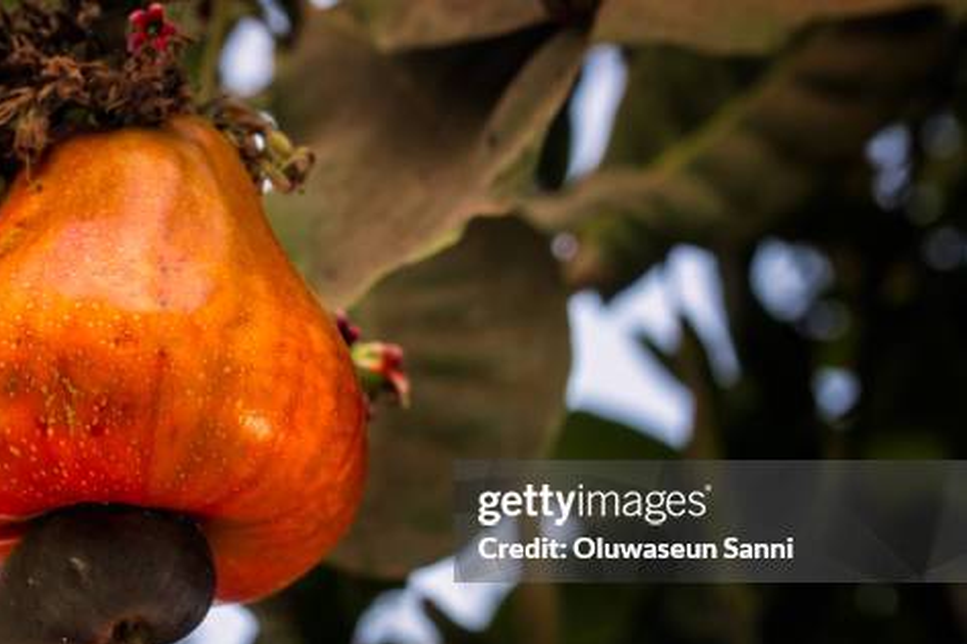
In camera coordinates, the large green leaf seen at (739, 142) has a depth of 60 centimetres.
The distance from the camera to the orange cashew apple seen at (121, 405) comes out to 37 centimetres.
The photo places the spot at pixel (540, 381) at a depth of 50 centimetres.
